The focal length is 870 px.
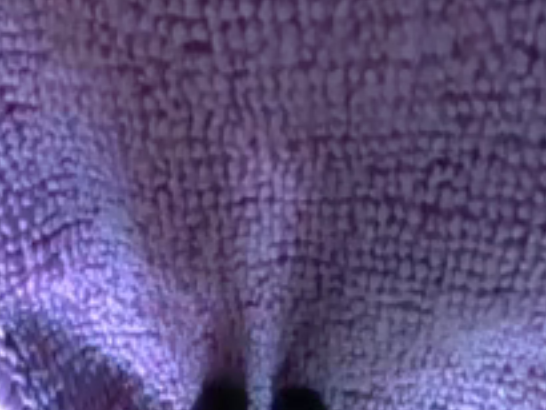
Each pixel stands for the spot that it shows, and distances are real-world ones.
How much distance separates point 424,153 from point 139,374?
39 millimetres

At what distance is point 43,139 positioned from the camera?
0.076 metres

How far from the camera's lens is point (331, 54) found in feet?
0.222

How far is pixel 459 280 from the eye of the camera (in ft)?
0.260

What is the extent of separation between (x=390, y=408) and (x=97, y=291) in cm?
3.2

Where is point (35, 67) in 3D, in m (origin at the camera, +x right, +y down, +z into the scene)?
(-0.020, -0.012, 0.071)

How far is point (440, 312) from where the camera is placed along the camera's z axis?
82 mm

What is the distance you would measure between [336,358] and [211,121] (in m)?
0.029

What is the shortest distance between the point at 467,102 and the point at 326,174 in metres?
0.013

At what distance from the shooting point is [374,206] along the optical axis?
0.248 ft

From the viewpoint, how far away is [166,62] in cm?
7.0

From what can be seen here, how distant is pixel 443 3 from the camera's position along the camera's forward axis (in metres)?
0.064

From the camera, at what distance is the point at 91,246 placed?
82 mm

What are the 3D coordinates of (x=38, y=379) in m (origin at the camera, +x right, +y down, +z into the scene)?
(-0.024, 0.018, 0.091)

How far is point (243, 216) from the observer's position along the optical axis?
7.8 cm

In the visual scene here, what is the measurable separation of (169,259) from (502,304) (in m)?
0.031

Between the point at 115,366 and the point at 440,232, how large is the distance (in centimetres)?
3.7

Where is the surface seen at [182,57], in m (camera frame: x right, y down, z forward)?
(-0.007, -0.012, 0.069)
